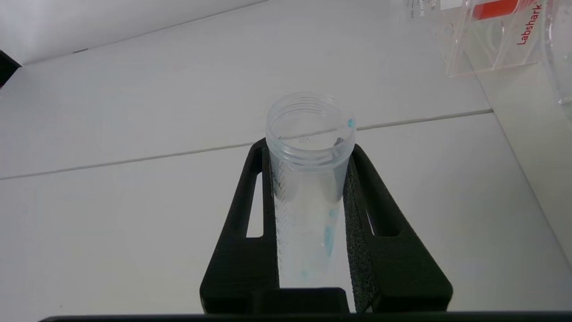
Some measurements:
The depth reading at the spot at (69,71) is 0.72 m.
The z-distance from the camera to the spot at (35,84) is 0.74 m.
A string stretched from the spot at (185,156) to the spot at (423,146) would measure 0.36 m.
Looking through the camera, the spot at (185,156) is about 0.47 m away.
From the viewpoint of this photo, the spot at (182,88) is 0.56 m away.
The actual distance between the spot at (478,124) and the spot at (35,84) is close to 0.98 m.
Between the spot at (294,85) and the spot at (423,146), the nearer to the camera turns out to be the spot at (423,146).
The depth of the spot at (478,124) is 0.36 m.
